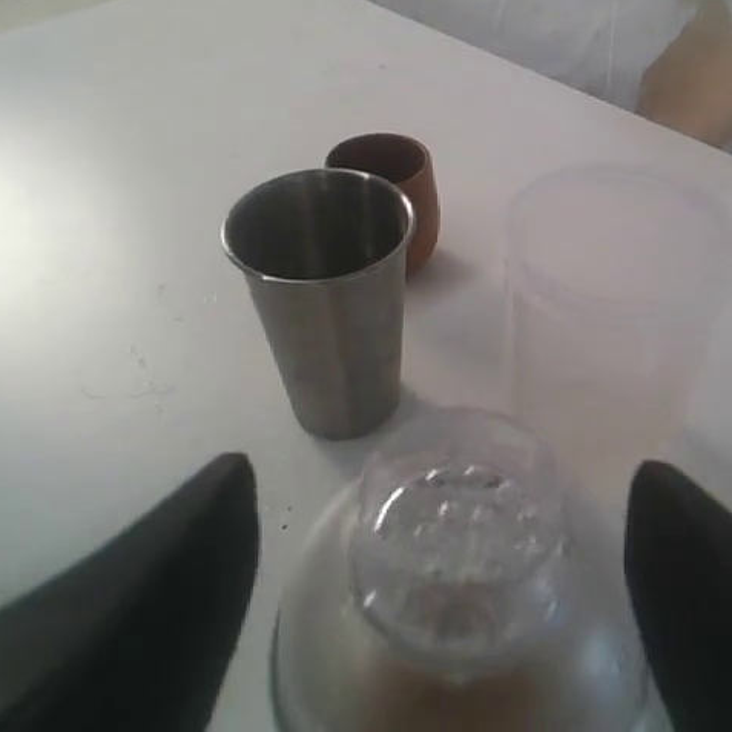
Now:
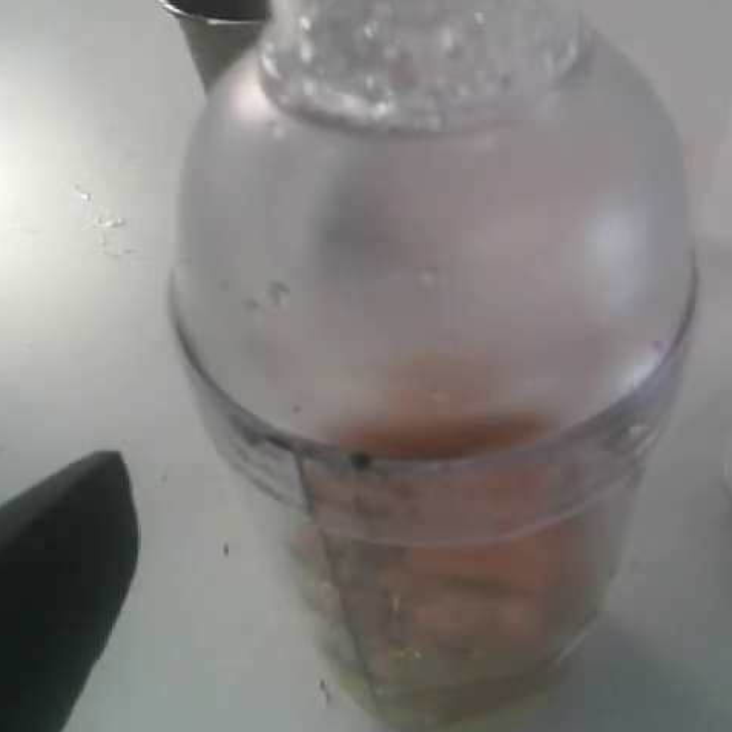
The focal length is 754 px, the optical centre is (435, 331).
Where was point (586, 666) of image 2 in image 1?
out of view
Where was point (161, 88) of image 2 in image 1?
[210, 245]
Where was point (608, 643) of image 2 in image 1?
out of view
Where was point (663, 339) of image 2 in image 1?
hidden
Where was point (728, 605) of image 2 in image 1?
out of view
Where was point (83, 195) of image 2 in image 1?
[142, 360]
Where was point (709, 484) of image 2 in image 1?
hidden
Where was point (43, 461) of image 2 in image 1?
hidden
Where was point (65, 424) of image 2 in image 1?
hidden
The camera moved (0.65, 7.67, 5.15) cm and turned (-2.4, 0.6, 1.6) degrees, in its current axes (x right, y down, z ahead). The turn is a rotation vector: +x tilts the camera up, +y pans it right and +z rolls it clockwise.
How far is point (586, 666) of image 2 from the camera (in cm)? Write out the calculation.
In image 1: out of view, so can't triangulate
Depth ≈ 22.3 cm
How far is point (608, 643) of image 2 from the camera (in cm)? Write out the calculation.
In image 1: out of view, so can't triangulate
Depth ≈ 22.7 cm
